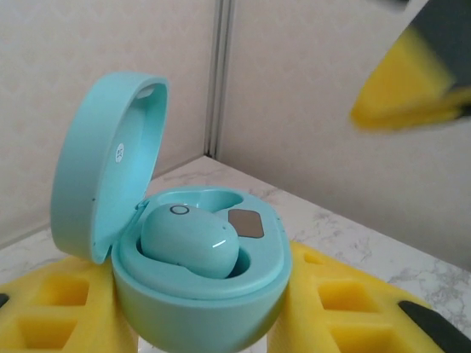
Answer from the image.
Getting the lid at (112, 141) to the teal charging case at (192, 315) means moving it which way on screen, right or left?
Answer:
right
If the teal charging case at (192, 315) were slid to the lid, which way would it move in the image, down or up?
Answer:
up
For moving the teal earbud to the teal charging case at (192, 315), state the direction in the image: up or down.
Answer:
down
